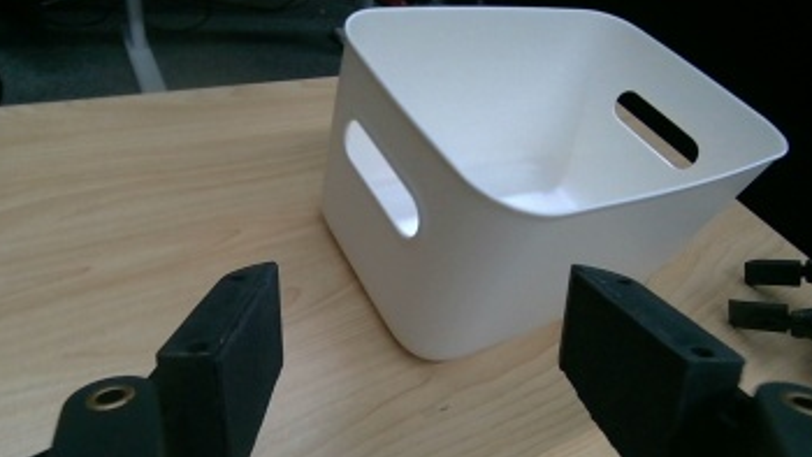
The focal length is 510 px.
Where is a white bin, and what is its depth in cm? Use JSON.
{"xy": [534, 184], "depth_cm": 47.5}
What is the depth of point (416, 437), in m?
0.30
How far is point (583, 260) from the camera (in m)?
0.28
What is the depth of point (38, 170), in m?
0.35
